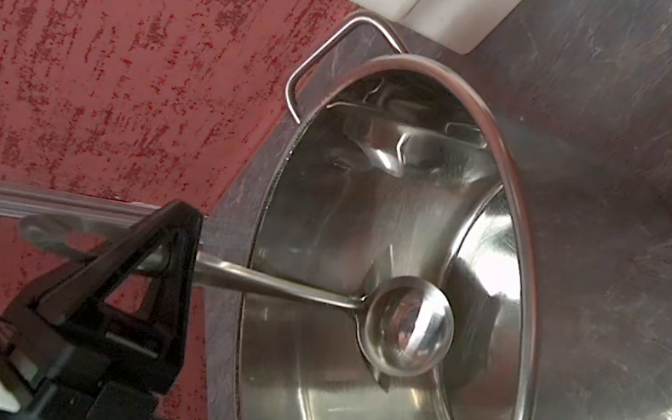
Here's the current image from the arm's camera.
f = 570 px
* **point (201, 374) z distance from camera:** 98cm
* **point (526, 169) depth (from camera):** 22cm
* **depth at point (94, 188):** 101cm
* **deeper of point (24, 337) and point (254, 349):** point (254, 349)
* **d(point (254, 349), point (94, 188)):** 68cm
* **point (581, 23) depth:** 40cm
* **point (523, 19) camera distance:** 46cm
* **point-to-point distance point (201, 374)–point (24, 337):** 71cm
